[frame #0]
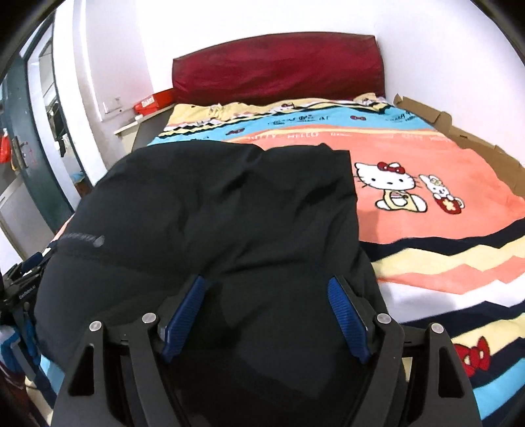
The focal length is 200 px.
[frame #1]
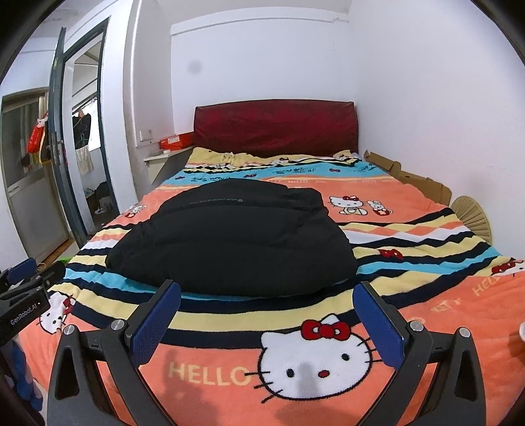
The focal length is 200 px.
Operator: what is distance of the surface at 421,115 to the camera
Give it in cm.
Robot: approx. 70.2 centimetres
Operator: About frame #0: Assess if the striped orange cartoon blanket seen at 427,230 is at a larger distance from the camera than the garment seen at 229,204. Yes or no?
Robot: yes
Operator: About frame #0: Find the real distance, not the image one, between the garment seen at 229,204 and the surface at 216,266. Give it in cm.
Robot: approx. 5.3 centimetres
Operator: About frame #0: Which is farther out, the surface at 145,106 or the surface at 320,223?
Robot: the surface at 145,106
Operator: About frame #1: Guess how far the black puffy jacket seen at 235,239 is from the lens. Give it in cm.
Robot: approx. 34.2 centimetres
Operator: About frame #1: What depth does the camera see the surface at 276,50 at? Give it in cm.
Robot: approx. 134.7 centimetres
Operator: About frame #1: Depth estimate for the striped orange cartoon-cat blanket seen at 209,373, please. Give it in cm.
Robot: approx. 19.5 centimetres
